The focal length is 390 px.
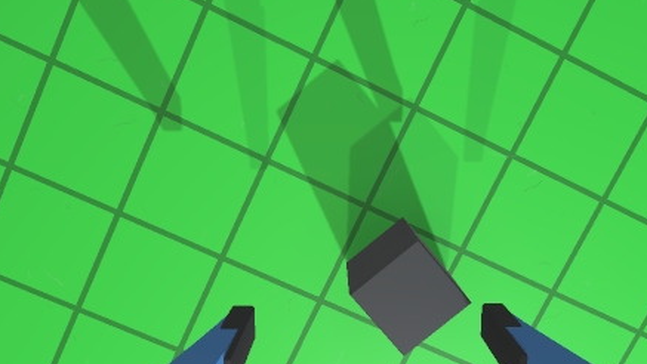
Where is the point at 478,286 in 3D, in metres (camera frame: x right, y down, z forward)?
(0.075, 0.050, 0.183)

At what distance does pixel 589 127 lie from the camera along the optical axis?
6.68 inches

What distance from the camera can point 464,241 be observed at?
0.180 meters

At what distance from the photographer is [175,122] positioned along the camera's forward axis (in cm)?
17.5

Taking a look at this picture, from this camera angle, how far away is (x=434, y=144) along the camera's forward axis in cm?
17.3

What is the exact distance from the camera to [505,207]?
0.580ft

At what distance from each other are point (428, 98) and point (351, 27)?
4.6 centimetres

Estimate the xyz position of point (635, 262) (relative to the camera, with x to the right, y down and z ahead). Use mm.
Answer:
(151, 39, 179)

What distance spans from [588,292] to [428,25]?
5.84 inches

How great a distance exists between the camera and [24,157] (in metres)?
0.180

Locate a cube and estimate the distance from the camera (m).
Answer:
[403, 287], 0.149 m

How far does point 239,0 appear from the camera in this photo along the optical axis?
0.166 m

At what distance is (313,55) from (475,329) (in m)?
0.150

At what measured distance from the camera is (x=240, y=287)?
187mm
